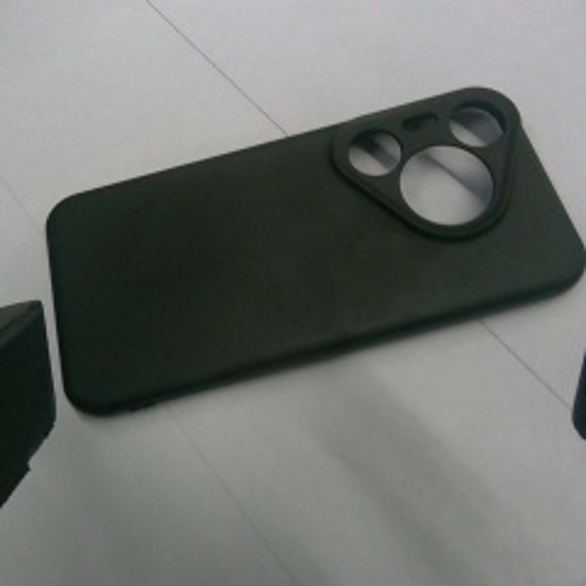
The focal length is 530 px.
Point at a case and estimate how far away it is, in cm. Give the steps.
Location: (284, 250)
Endpoints: (57, 314), (547, 181)
Apparent size = √((547 − 57)² + (314 − 181)²) = 508 px
Actual size ≈ 16.2 cm
Depth = focal length × actual size ÷ apparent size = 530 × 16.2 ÷ 508 = 16.9 cm
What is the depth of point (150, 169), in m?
0.196
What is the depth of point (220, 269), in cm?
16.8
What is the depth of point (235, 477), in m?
0.157
